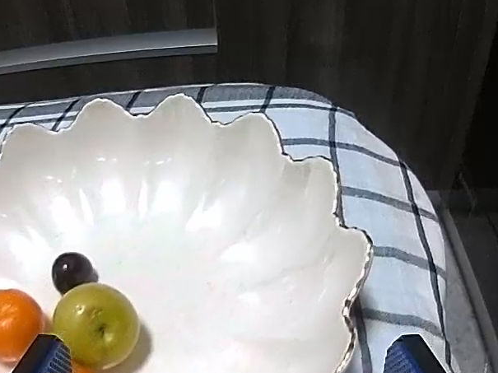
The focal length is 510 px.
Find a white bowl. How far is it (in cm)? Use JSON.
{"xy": [237, 264], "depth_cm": 32.4}
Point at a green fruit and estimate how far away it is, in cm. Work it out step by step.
Pixel: (95, 319)
Edge pixels: (71, 290), (124, 360)
Apparent span = sqrt((124 - 71)^2 + (360 - 290)^2) = 88 px
Actual span: about 4.7 cm
Depth = focal length * actual span / apparent span = 510 * 4.7 / 88 = 27.2 cm
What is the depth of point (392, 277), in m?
0.310
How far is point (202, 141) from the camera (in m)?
0.350
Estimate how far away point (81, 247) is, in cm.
34.9
